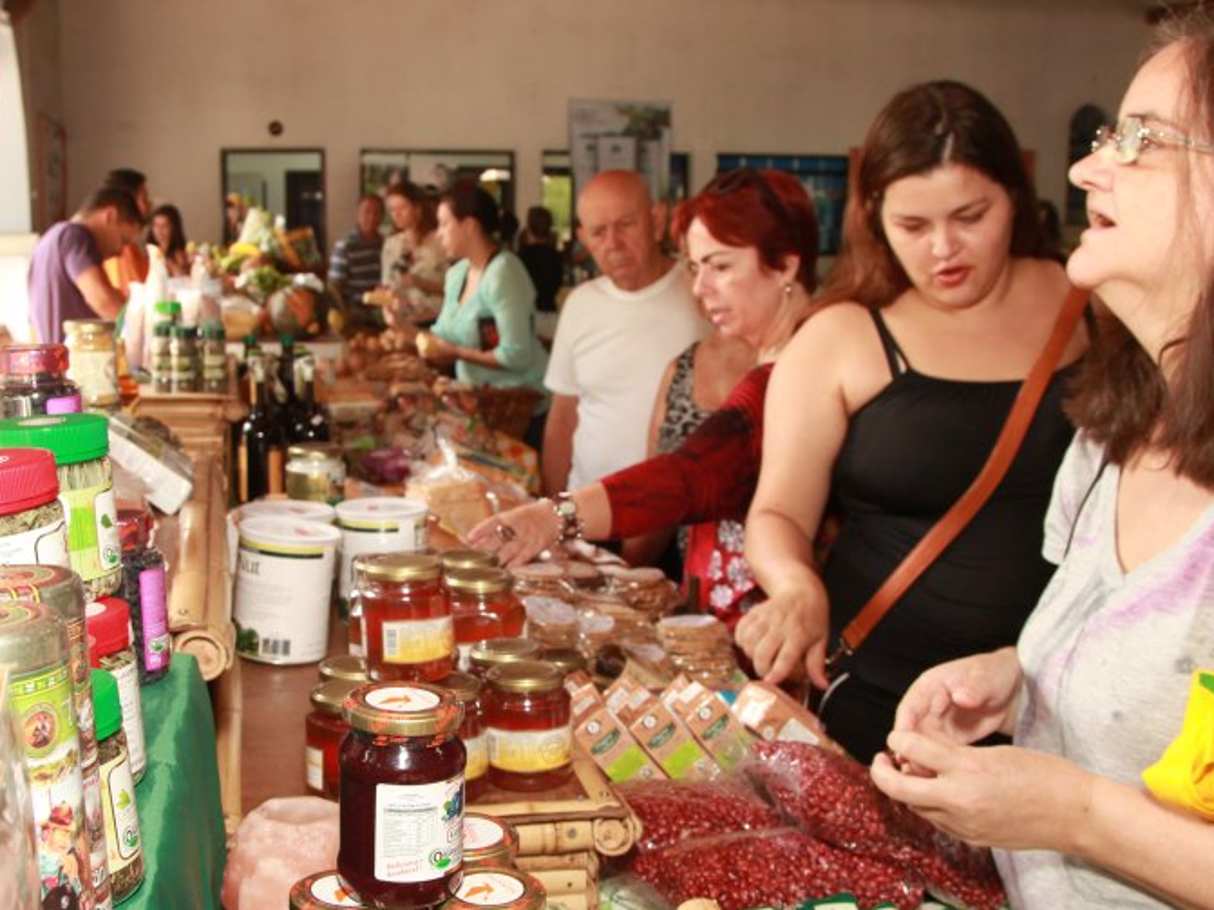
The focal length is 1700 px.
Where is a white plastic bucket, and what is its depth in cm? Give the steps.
Position in the image: (284, 590)
Edge pixels: (279, 664), (286, 518)
Apparent size = √((286 − 279)² + (664 − 518)²) = 146 px
True size ≈ 14.9 cm
Depth = focal length × true size / apparent size = 1700 × 14.9 / 146 = 173.5 cm
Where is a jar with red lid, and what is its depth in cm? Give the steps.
Position in the image: (400, 793)
Edge pixels: (398, 907), (402, 682)
Apparent size = √((402 − 398)² + (907 − 682)²) = 225 px
True size ≈ 12.3 cm
Depth = focal length × true size / apparent size = 1700 × 12.3 / 225 = 92.9 cm
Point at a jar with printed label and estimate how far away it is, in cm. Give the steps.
Position in the image: (118, 789)
Edge pixels: (102, 672), (129, 898)
Apparent size = √((129 − 102)² + (898 − 672)²) = 228 px
True size ≈ 11.6 cm
Depth = focal length × true size / apparent size = 1700 × 11.6 / 228 = 86.5 cm
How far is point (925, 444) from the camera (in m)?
1.76
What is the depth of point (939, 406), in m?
1.76
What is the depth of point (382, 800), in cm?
91.8
